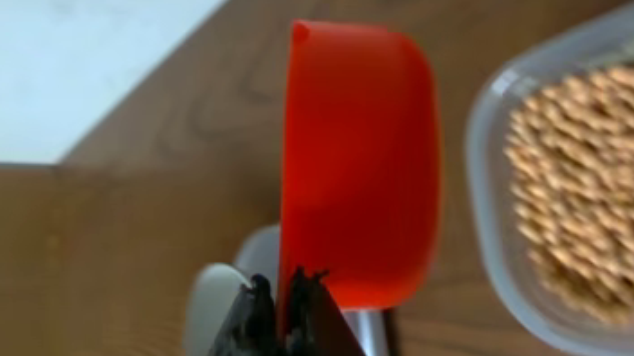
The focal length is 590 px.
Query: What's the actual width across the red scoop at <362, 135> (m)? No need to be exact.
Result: ~0.03 m.
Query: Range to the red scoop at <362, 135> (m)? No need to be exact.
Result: ~0.11 m.
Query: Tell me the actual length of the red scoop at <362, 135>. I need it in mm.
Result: ~56 mm.
